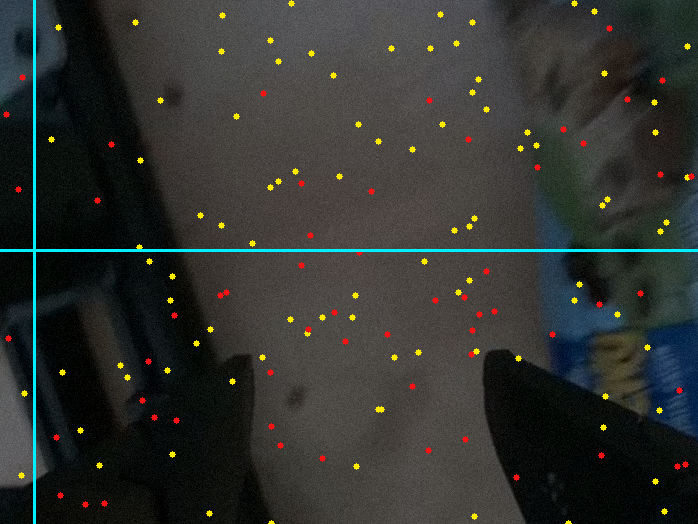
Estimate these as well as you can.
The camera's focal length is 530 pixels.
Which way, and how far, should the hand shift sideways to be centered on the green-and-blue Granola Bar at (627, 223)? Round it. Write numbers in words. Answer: right by six centimetres
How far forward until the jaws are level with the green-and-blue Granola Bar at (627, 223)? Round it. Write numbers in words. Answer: three centimetres
